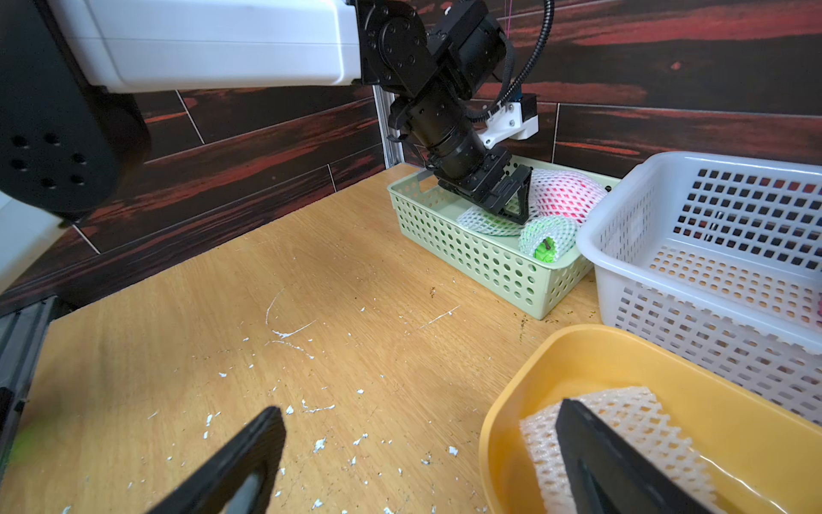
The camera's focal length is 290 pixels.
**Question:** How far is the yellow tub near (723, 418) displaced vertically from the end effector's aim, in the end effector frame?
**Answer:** down by 10.1 cm

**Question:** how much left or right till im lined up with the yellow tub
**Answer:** right by 21.7 cm

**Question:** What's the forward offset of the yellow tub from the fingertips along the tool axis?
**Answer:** 7.3 cm

